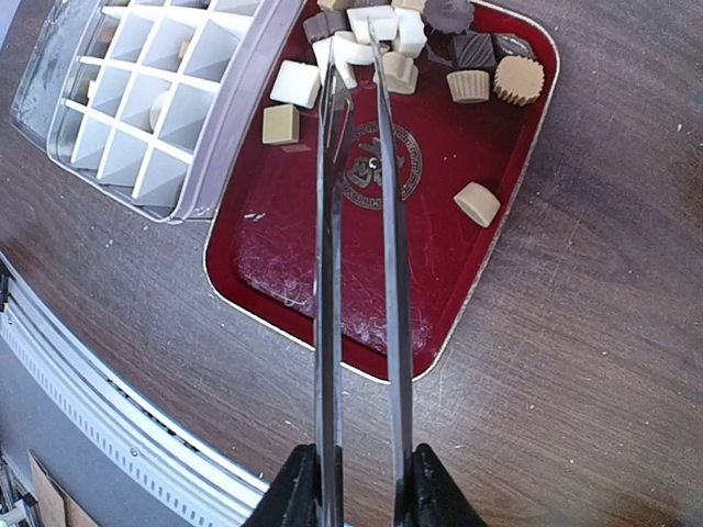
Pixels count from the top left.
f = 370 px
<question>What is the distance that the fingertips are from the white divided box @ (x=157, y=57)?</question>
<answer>0.274m</answer>
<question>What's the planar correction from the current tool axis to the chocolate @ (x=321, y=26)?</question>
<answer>Left by 0.024m, up by 0.140m</answer>
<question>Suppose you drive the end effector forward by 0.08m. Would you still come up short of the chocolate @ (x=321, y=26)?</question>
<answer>Yes</answer>
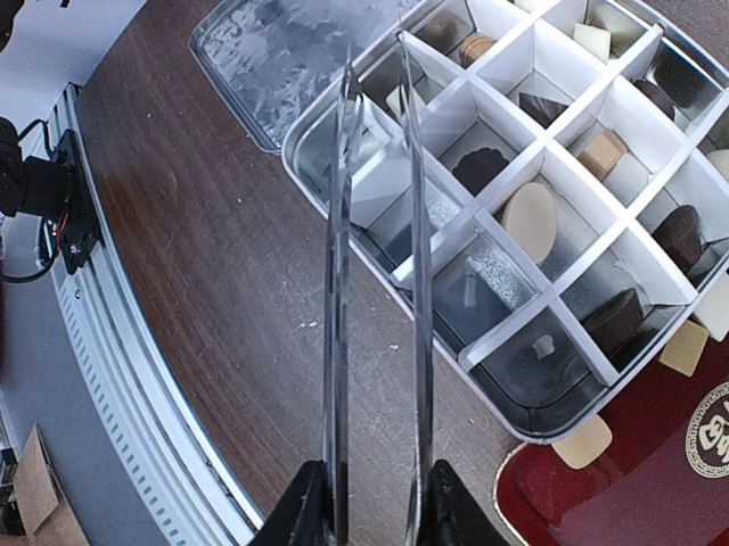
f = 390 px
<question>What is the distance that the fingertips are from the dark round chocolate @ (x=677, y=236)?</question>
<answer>0.156m</answer>
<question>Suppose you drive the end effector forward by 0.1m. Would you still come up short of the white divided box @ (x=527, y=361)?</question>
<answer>No</answer>
